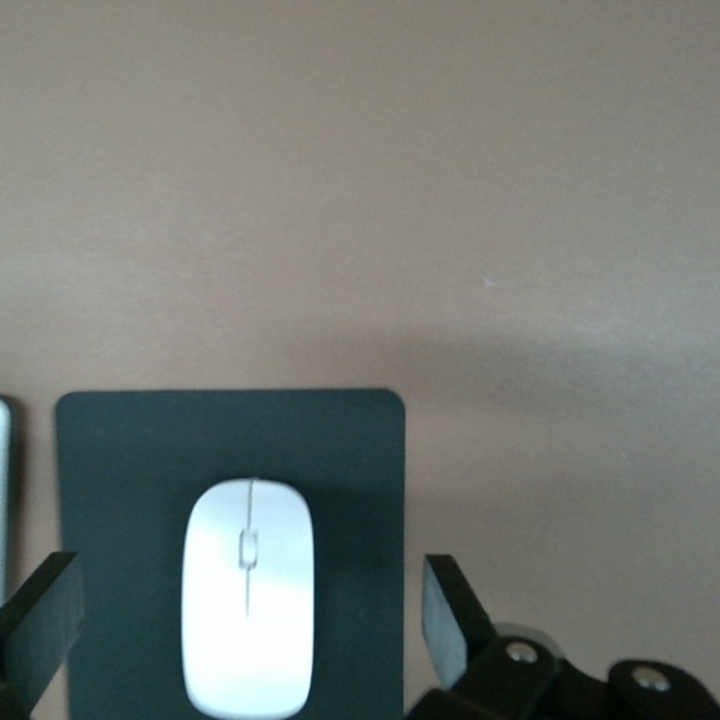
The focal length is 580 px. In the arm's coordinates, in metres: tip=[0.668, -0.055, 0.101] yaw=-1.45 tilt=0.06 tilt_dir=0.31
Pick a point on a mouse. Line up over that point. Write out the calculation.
Mouse: pixel (248, 540)
Where the gripper would land: (268, 498)
Gap right in the picture ≈ -0.009 m
Gap up in the picture ≈ -0.018 m
Picture right, in the arm's axes = (cos(yaw), sin(yaw)) = (cos(-1.45), sin(-1.45)) = (0.121, -0.993)
Picture up, in the arm's axes = (-sin(yaw), cos(yaw)) = (0.993, 0.121)
Move = gap right × picture right + gap up × picture up = -0.009 × (0.121, -0.993) + (-0.018) × (0.993, 0.121) = (-0.019, 0.007) m
Goal = tip + move = (0.668, -0.055) + (-0.019, 0.007) = (0.649, -0.048) m
Distance to move = √((-0.019)² + 0.007²) = 0.02025 m
Already lined up (within 0.02 m)? 0.02025 ≥ 0.02, so no
